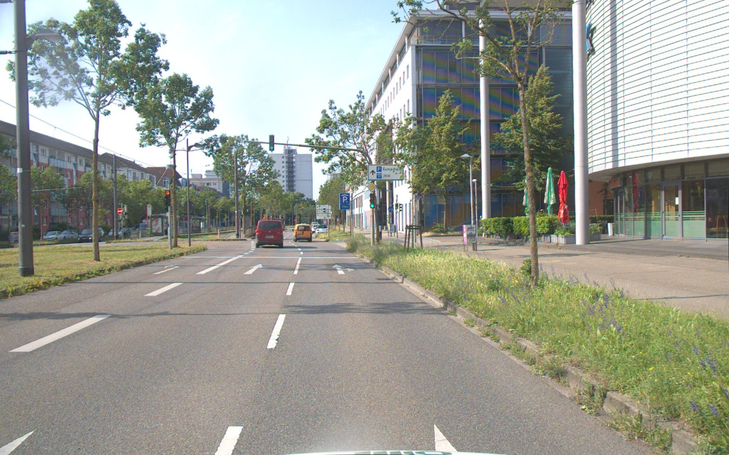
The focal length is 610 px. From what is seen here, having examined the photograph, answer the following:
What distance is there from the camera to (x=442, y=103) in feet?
192

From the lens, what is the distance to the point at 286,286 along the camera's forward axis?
15889 millimetres

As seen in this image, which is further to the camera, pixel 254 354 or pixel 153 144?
pixel 153 144

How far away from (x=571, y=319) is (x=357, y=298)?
623 centimetres

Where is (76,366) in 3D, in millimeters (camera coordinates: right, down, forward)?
(-3196, 1484, 6660)

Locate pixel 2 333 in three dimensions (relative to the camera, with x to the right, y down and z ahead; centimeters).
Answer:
(-524, 150, 872)

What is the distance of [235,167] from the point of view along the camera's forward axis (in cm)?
7097

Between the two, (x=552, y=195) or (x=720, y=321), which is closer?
(x=720, y=321)

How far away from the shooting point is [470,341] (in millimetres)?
8277

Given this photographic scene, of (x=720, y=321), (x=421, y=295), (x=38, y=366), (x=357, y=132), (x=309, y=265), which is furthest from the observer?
(x=357, y=132)

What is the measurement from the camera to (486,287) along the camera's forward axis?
11.5 meters

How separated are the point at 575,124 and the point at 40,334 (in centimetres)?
2566

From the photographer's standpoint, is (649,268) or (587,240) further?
(587,240)

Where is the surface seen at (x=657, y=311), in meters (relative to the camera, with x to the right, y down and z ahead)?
(4.05, 1.18, 8.64)

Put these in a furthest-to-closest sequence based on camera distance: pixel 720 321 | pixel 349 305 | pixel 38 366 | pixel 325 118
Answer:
pixel 325 118 > pixel 349 305 > pixel 720 321 > pixel 38 366

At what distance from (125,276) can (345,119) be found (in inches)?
802

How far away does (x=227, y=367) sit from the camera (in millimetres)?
6677

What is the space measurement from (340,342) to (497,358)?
2148 mm

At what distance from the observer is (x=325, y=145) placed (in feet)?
125

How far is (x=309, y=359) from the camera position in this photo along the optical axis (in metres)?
7.12

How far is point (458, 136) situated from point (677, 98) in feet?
108

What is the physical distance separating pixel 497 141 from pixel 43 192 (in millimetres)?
46354

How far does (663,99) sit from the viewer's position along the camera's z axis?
1025 inches
